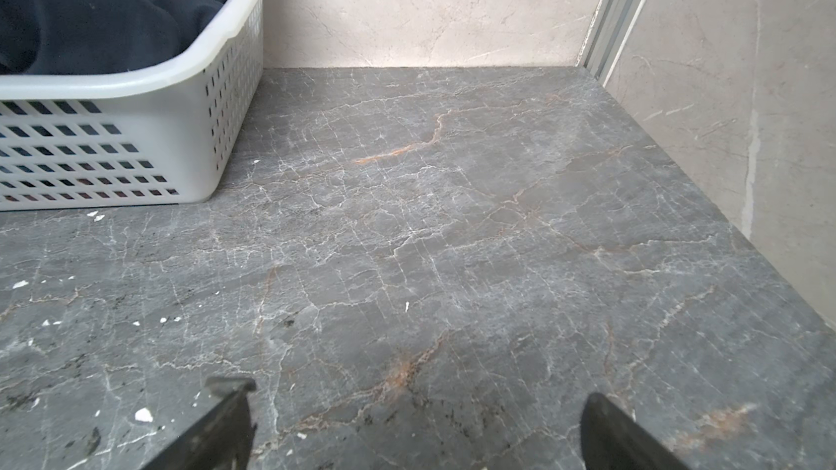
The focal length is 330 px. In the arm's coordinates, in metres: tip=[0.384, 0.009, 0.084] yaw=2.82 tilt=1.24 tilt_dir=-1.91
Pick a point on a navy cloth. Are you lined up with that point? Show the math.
Navy cloth: at (69, 8)
Where the gripper would land, going straight down: (406, 463)
Error right in the picture ≈ -0.160 m
Error up in the picture ≈ 0.142 m
Picture right, in the arm's axes = (cos(yaw), sin(yaw)) = (cos(2.82), sin(2.82)) = (-0.949, 0.316)
Picture up, in the arm's axes = (-sin(yaw), cos(yaw)) = (-0.316, -0.949)
Move = error right × picture right + error up × picture up = -0.160 × (-0.949, 0.316) + 0.142 × (-0.316, -0.949) = (0.107, -0.185) m
Goal = tip + move = (0.384, 0.009) + (0.107, -0.185) = (0.491, -0.176) m
Length of the move = √(0.107² + (-0.185)²) = 0.214 m
Lined up (within 0.02 m)? 0.214 ≥ 0.02, so no
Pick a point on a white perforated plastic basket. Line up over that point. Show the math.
White perforated plastic basket: at (129, 138)
Where the gripper would land, going straight down: (406, 463)
Error right in the picture ≈ -0.159 m
Error up in the picture ≈ 0.132 m
Picture right, in the arm's axes = (cos(yaw), sin(yaw)) = (cos(2.82), sin(2.82)) = (-0.949, 0.316)
Picture up, in the arm's axes = (-sin(yaw), cos(yaw)) = (-0.316, -0.949)
Move = error right × picture right + error up × picture up = -0.159 × (-0.949, 0.316) + 0.132 × (-0.316, -0.949) = (0.109, -0.176) m
Goal = tip + move = (0.384, 0.009) + (0.109, -0.176) = (0.493, -0.167) m
Length of the move = √(0.109² + (-0.176)²) = 0.207 m
Lined up before the move (within 0.02 m)? 0.207 ≥ 0.02, so no
